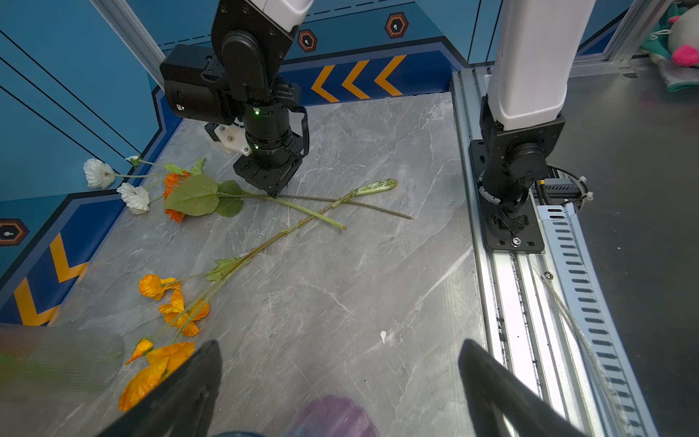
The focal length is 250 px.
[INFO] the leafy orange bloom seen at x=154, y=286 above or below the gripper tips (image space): Above
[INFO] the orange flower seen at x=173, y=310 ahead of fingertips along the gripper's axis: 21 cm
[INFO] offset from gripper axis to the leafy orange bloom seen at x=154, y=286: Left by 29 cm and down by 18 cm
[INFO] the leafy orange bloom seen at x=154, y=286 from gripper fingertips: 42 cm
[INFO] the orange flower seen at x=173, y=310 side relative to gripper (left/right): Left
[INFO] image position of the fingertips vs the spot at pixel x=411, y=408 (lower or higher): Higher
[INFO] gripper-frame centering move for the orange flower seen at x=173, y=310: Left by 25 cm and down by 20 cm
